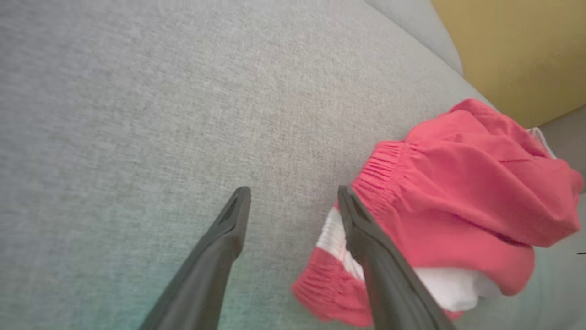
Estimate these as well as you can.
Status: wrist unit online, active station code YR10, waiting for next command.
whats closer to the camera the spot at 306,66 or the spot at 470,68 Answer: the spot at 306,66
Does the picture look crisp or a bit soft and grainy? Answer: A bit soft and grainy
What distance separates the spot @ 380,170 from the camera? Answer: approximately 4.5 inches
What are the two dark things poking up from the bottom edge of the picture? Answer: The gripper's fingers
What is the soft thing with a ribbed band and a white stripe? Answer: A crumpled piece of clothing
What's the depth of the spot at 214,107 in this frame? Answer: approximately 4.8 inches
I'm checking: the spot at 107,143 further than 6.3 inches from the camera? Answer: no
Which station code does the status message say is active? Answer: YR10
